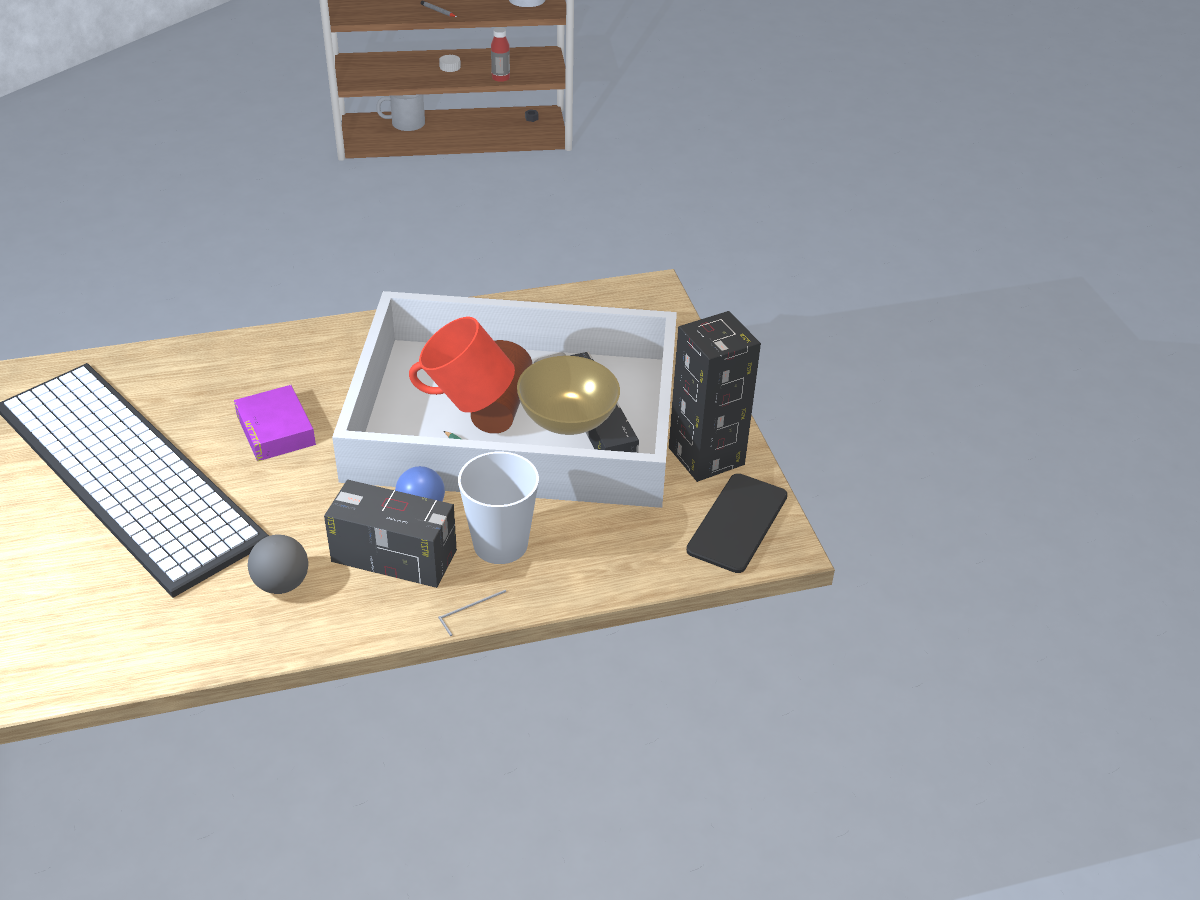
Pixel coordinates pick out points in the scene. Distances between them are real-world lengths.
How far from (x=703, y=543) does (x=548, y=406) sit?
10.92 inches

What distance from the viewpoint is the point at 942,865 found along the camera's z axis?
78.22 inches

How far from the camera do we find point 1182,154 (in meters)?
3.53

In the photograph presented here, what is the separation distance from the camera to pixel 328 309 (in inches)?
115.90

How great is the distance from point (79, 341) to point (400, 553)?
1597mm

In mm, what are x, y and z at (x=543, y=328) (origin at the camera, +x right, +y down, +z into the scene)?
(-77, -165, 1857)

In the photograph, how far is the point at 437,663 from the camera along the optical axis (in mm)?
2238

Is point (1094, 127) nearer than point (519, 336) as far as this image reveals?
No

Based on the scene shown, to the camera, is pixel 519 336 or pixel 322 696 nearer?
pixel 519 336

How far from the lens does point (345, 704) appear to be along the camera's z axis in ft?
7.13

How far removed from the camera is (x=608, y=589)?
61.62 inches

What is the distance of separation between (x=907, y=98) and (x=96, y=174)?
6.957ft

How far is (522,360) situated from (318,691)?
745 millimetres

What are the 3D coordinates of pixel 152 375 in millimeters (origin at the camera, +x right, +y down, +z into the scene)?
(-599, -100, 1828)

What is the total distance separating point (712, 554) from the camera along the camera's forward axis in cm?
159.9

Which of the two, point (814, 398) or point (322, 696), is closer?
point (322, 696)

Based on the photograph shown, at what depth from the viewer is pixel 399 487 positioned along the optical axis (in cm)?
161.5
